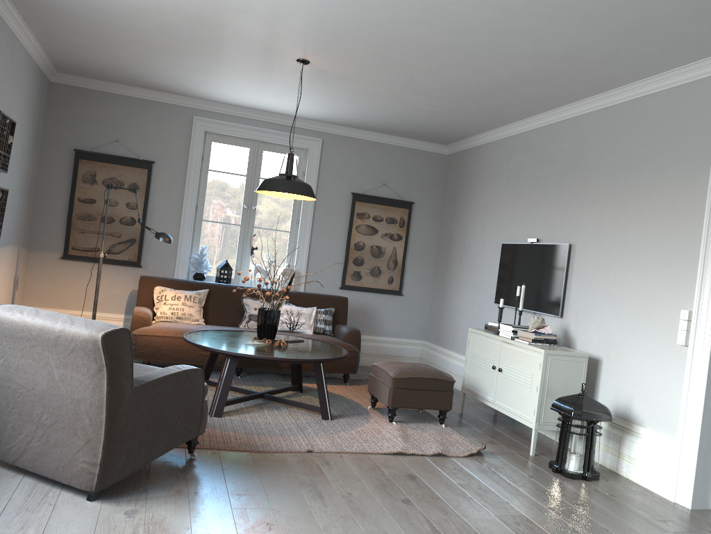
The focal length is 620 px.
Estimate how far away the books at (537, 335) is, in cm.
475.7
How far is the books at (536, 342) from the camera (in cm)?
477.1
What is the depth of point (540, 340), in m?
4.756
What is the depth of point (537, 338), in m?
4.757
